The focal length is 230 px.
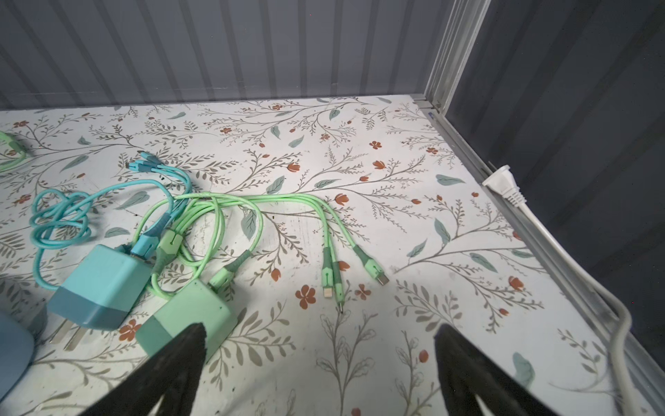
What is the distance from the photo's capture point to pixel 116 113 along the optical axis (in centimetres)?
36.2

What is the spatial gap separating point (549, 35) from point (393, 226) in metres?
0.278

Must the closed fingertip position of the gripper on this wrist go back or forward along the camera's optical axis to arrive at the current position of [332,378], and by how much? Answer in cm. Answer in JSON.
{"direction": "forward", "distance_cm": 5.7}

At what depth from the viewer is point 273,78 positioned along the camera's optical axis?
417 mm

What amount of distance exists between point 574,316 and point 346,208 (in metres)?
0.196

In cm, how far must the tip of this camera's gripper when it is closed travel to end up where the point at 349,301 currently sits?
9.5

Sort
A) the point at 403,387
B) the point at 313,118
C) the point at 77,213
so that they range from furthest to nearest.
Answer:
the point at 313,118 > the point at 77,213 > the point at 403,387

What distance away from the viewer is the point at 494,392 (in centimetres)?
6.2

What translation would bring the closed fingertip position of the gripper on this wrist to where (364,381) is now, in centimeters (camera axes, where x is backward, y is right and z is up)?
(-5.7, 2.9, -5.8)

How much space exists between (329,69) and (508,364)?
0.430 metres

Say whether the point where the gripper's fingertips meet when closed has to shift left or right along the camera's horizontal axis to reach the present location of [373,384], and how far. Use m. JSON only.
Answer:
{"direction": "right", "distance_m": 0.034}

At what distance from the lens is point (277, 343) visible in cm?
16.5

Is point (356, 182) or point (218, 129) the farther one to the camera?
point (218, 129)

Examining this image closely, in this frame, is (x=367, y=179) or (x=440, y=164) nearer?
(x=367, y=179)

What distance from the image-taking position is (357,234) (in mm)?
224

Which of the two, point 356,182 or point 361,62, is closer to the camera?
point 356,182

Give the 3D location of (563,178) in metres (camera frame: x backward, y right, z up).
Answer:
(-0.258, 0.269, 0.025)

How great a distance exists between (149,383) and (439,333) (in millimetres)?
98

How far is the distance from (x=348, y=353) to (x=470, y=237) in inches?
6.08

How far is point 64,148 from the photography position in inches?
11.96

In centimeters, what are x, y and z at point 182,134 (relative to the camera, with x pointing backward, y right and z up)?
(-32.8, -19.6, 9.0)

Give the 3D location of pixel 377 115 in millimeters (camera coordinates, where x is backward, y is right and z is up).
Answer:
(-367, 88, 128)

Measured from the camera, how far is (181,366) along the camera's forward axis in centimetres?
7.9

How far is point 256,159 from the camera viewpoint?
295mm

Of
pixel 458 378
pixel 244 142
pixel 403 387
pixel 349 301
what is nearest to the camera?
pixel 458 378

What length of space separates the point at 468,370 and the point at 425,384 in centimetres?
10.1

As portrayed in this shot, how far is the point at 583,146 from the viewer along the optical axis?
238 millimetres
